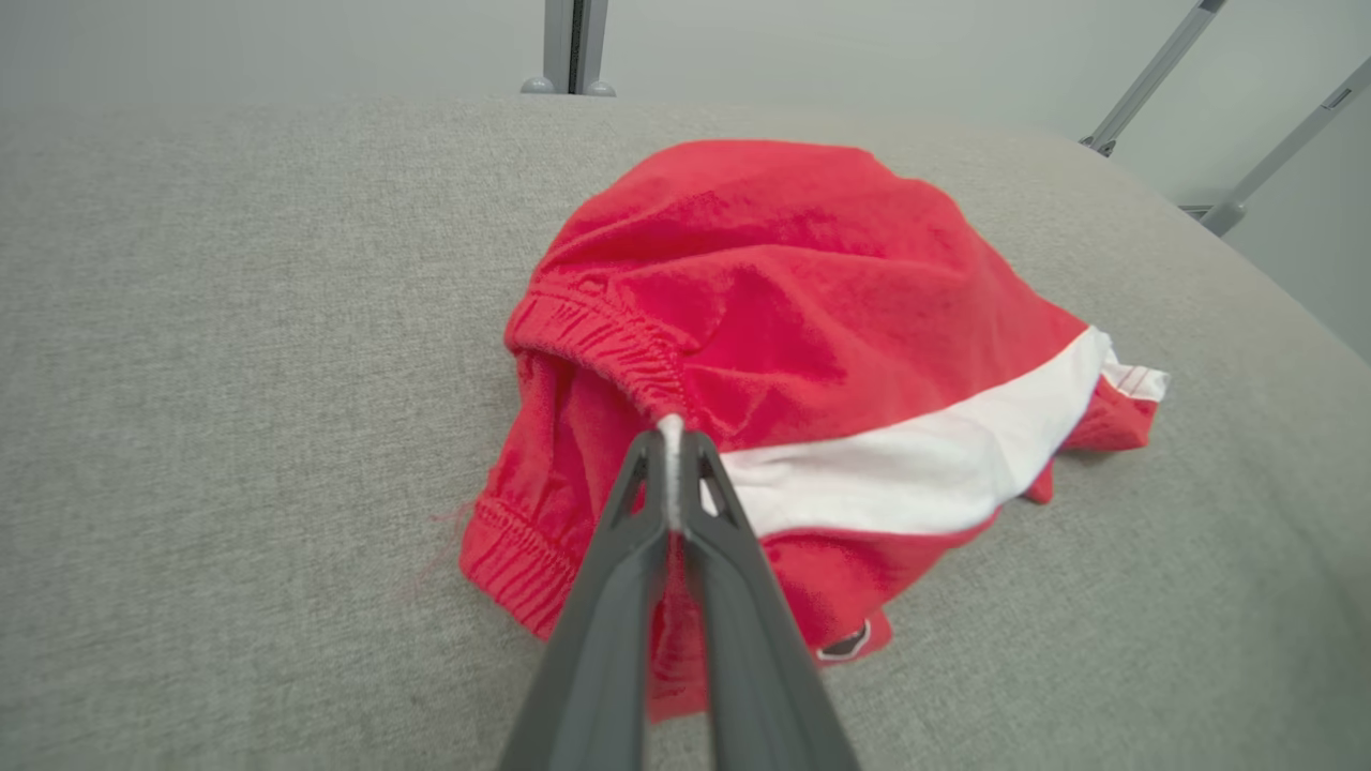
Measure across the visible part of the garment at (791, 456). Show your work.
True size ≈ 12.2 cm
Endpoints: (545, 254), (928, 568)
Size in the image = √((928 − 545)² + (568 − 254)²) = 495 px
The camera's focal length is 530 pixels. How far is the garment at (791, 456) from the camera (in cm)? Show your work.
Distance from the camera = focal length × true size ÷ size in the image = 530 × 12.2 ÷ 495 = 13.1 cm
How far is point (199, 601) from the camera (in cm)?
11.6
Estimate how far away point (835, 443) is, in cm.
11.8
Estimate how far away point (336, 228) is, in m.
0.197
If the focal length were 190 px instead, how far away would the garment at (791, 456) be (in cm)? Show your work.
Distance from the camera = focal length × true size ÷ size in the image = 190 × 12.2 ÷ 495 = 4.7 cm
